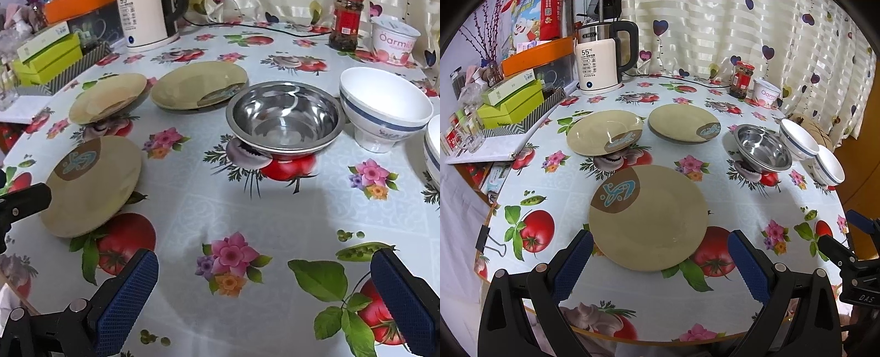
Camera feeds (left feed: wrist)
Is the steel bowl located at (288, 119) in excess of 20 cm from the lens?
yes
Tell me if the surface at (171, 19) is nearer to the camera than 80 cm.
yes
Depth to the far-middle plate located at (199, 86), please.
About 38.3 cm from the camera.
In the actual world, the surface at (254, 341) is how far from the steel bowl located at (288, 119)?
Somewhere around 24.6 cm.
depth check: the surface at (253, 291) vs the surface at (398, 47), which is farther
I'd go with the surface at (398, 47).
